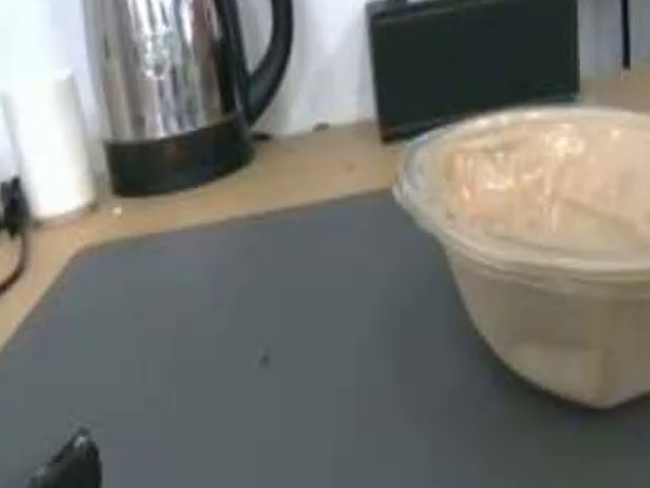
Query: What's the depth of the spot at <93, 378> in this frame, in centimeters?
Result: 43.3
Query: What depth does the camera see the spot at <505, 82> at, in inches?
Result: 29.9
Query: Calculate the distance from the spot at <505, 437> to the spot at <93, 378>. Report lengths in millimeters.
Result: 238
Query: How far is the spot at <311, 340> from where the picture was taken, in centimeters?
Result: 41.8
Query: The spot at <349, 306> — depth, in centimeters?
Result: 44.7
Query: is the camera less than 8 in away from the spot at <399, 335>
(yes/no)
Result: no
